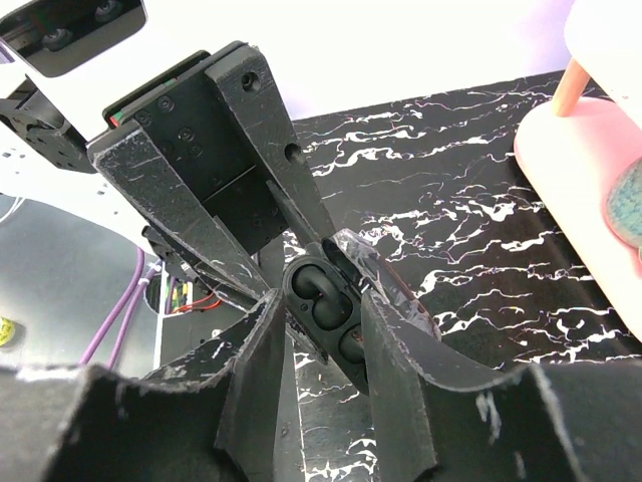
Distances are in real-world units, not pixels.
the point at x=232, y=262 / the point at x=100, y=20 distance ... 3.8 inches
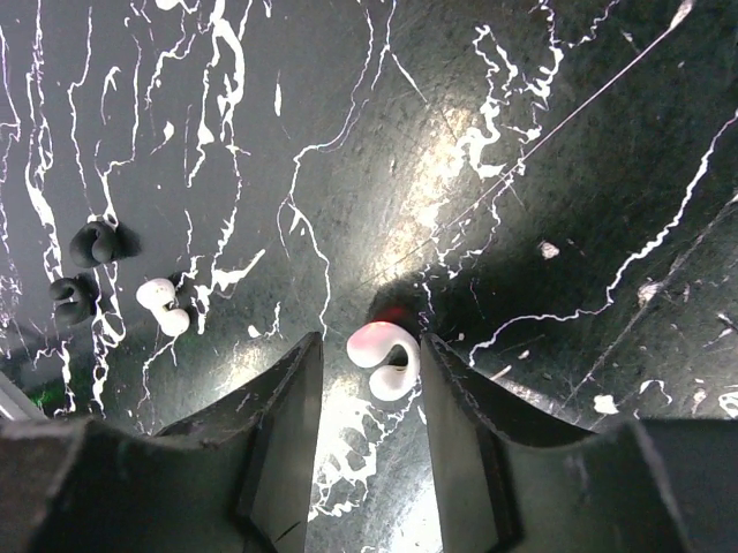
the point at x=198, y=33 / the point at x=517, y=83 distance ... 4.6 inches
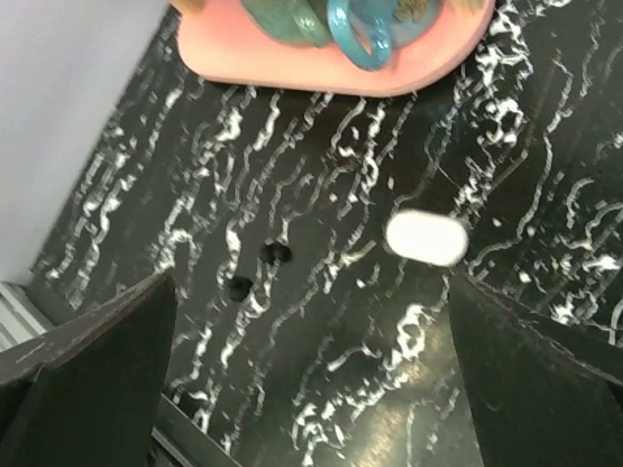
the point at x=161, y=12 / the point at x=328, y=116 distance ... 14.8 inches
